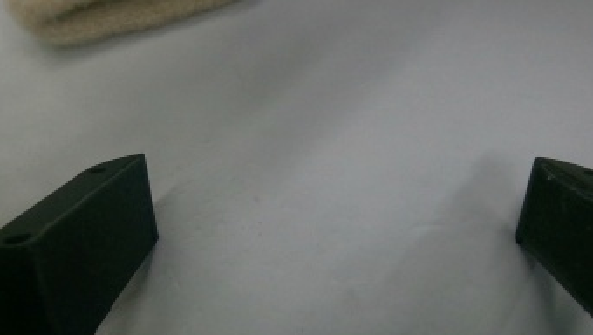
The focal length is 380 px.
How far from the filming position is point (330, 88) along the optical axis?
0.117m

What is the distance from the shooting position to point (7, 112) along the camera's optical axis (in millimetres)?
115

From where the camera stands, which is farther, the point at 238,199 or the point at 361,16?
the point at 361,16

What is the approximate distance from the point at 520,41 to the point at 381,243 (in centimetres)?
8.8

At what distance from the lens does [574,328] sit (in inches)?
3.38

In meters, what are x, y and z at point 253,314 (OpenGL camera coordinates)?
(-0.010, -0.035, -0.089)

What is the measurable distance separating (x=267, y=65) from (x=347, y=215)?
0.055 m

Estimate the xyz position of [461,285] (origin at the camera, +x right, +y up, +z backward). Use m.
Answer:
(0.041, -0.029, -0.091)

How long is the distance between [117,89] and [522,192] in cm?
12.2

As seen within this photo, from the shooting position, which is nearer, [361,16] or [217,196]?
[217,196]

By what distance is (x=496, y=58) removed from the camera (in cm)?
12.3

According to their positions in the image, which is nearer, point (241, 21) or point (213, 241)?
point (213, 241)

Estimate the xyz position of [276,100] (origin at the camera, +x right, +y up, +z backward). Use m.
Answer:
(-0.006, 0.020, -0.116)

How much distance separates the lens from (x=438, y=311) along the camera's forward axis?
0.290 ft

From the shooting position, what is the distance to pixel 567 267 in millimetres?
70

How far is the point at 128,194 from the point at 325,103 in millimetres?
62

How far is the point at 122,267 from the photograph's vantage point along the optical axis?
0.248ft

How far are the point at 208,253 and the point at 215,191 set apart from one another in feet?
0.056

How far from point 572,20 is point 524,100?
4.3 cm

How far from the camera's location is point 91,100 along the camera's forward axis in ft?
0.381

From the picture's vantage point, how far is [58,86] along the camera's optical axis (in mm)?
119
